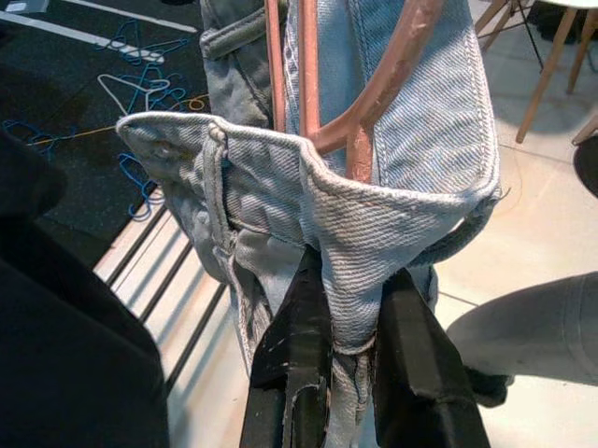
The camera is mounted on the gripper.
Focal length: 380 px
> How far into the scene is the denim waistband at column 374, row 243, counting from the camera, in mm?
Approx. 63 mm.
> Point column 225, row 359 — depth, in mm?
Approx. 806 mm.
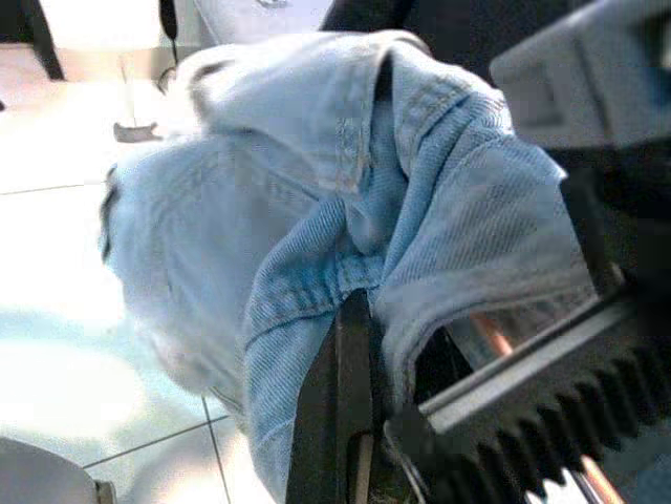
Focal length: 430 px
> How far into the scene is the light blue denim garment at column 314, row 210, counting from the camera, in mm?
Approx. 120 mm.
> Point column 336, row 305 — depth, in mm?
Approx. 112 mm.
